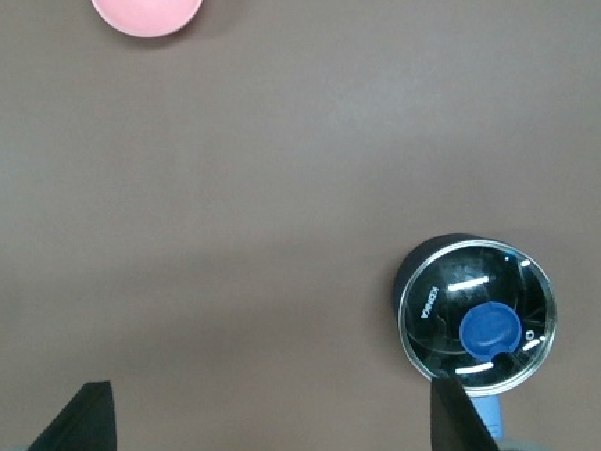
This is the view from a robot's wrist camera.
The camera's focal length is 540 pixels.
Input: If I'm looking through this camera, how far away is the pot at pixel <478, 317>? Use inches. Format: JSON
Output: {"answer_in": 24}
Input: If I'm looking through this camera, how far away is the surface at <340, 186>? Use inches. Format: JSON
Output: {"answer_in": 26}
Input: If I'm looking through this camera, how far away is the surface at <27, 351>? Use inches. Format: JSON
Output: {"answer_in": 27}
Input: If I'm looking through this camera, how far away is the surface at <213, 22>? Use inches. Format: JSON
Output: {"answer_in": 25}
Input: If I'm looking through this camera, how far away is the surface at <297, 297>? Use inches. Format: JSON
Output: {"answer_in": 26}
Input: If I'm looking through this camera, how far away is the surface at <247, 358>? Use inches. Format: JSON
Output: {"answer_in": 27}
